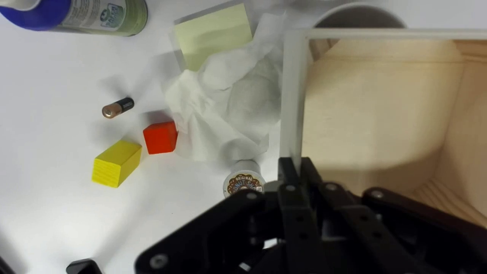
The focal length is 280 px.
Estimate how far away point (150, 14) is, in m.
0.289
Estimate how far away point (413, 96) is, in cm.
21.0
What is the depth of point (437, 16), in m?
0.284
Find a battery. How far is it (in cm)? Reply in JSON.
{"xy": [115, 109], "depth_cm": 28.0}
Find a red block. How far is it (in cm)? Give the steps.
Position in the image: (159, 132)
Edge pixels: (145, 140), (177, 135)
Apparent size = √((177 − 145)² + (140 − 135)²) = 32 px
True size ≈ 3.5 cm
Depth = focal length × true size ÷ apparent size = 280 × 3.5 ÷ 32 = 30.6 cm
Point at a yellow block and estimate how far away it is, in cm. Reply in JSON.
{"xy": [117, 162], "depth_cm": 28.7}
